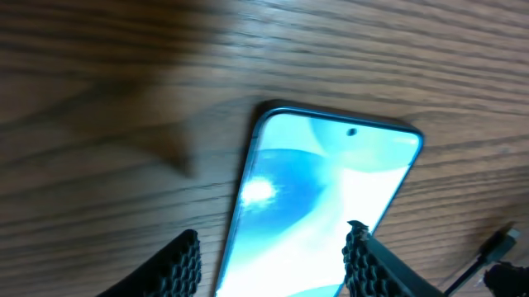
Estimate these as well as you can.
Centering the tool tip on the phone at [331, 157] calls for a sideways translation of 1.1 inches right.
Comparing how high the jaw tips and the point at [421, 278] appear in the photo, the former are higher.
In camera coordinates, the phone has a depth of 4.4 inches.
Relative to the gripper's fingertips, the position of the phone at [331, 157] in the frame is higher.
